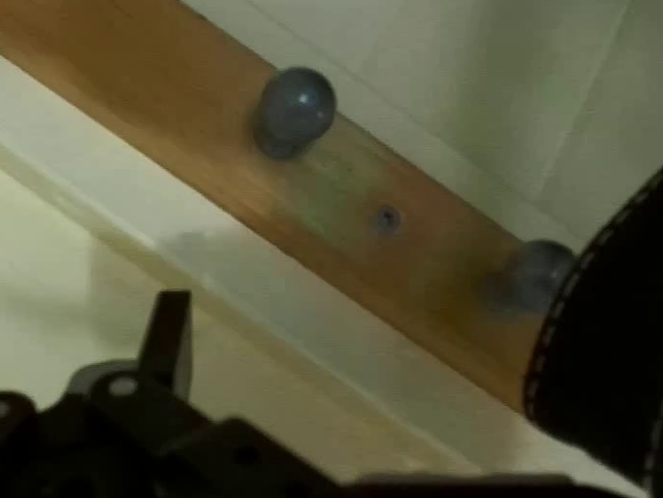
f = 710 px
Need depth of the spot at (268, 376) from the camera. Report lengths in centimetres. 22.3 centimetres or so.
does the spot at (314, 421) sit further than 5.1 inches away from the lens yes
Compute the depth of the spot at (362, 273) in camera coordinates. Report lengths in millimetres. I'd say 206 millimetres.
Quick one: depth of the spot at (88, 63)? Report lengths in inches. The camera is 7.7 inches from the spot at (88, 63).
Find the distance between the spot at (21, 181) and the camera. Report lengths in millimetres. I'd estimate 209 millimetres.
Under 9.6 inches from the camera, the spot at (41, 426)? yes
